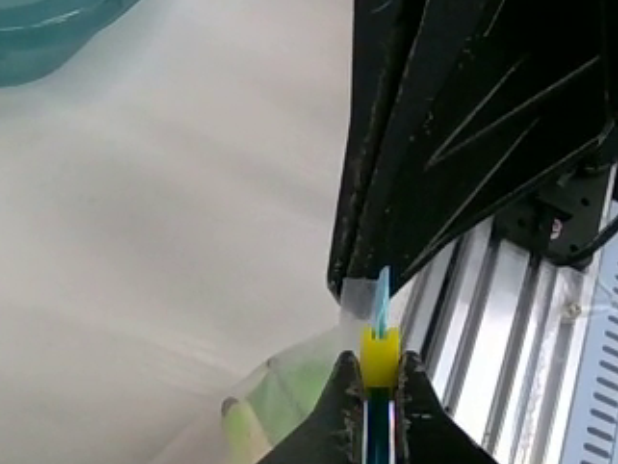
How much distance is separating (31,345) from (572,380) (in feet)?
1.01

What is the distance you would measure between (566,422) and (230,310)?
0.21m

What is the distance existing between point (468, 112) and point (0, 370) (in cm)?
29.1

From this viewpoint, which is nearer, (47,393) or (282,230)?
(47,393)

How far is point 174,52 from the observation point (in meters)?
0.48

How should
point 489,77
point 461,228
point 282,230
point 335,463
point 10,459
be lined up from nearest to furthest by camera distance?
point 335,463 → point 489,77 → point 461,228 → point 10,459 → point 282,230

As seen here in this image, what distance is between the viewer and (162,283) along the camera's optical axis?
16.16 inches

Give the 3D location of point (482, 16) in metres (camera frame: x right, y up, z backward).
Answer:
(0.034, 0.042, -0.145)

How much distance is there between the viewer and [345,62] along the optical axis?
1.685ft

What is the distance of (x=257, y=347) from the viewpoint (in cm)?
40.7

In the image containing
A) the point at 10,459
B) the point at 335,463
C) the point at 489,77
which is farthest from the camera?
the point at 10,459

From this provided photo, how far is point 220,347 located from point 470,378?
146 millimetres

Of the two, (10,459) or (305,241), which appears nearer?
(10,459)

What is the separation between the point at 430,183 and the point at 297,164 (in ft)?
0.99

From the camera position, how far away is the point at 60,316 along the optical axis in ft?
1.28

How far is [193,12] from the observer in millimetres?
500

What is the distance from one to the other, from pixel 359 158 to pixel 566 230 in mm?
346

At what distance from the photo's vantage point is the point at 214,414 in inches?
15.15

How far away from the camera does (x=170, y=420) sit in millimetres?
378

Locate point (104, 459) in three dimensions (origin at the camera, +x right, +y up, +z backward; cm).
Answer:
(-9.6, -10.8, -36.3)

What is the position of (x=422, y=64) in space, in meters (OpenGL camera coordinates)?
(0.024, 0.034, -0.156)

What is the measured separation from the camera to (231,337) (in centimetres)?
40.6

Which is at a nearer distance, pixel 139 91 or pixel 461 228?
pixel 461 228
